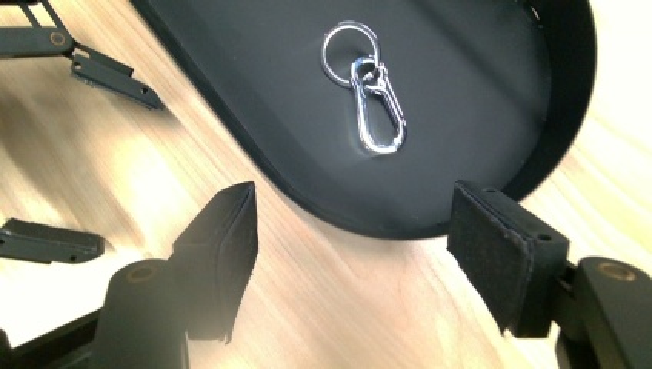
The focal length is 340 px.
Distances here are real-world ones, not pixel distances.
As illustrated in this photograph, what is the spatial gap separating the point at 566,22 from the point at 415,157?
3.41 inches

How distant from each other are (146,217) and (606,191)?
0.23 m

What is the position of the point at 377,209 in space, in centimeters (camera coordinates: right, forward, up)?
(2.6, 16.7, -1.3)

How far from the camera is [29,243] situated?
0.15m

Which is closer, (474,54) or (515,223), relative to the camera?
(515,223)

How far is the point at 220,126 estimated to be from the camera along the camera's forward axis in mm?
177

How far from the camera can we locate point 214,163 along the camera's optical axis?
176 mm

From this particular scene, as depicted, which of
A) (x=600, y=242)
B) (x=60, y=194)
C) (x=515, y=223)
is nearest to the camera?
(x=515, y=223)

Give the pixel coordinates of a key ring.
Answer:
[372,99]

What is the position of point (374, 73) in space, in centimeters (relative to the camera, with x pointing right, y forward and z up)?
(2.5, 16.8, 5.6)

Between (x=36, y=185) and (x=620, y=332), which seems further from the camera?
(x=36, y=185)

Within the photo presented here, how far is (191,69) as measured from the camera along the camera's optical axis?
0.18 metres

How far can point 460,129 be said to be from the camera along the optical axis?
0.17 metres

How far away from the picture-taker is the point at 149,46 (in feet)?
0.60

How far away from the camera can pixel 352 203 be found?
0.17m

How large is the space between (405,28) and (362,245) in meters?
0.11

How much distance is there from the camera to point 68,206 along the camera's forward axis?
18.3cm

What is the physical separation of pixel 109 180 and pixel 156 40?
0.08 meters
